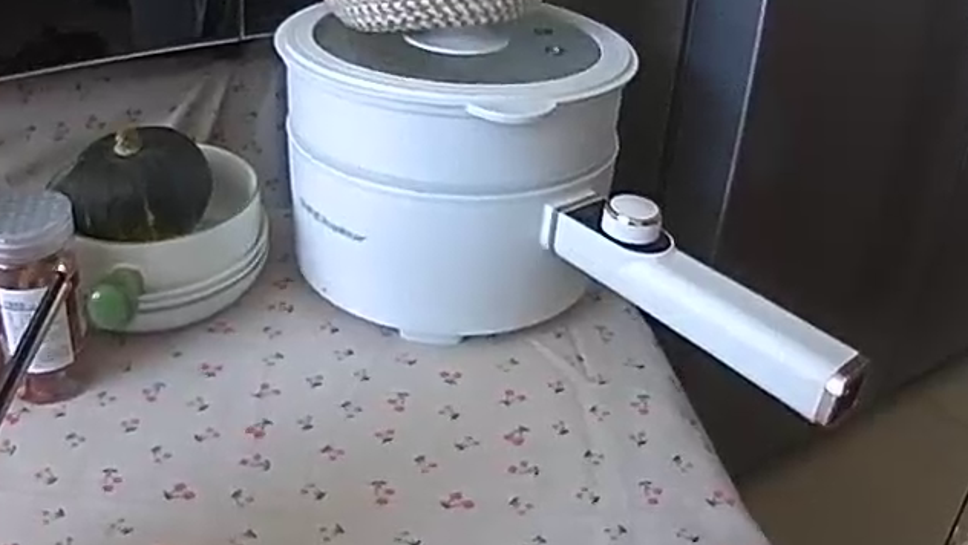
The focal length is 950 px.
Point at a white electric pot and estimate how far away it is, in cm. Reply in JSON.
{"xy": [458, 155], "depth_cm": 53.6}
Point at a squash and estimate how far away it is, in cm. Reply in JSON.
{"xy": [143, 182], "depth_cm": 59.2}
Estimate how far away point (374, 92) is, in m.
0.524
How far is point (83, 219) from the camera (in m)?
0.585
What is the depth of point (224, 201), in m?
0.638
